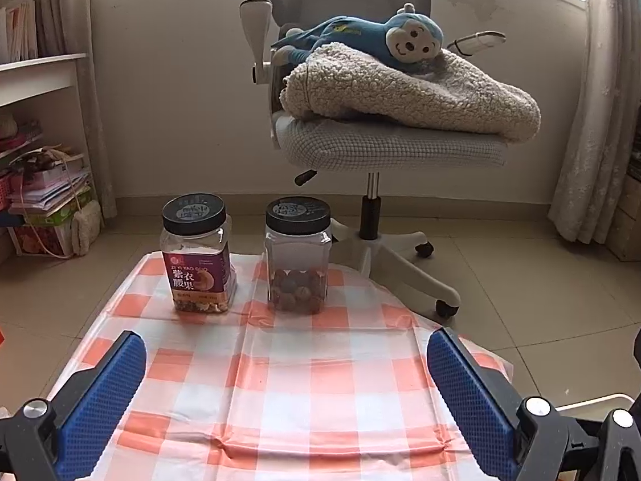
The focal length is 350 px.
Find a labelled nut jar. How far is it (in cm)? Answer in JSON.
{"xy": [197, 221], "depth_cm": 46.6}
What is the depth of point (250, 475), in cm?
31.1
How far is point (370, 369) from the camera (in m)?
0.44
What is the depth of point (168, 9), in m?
1.09
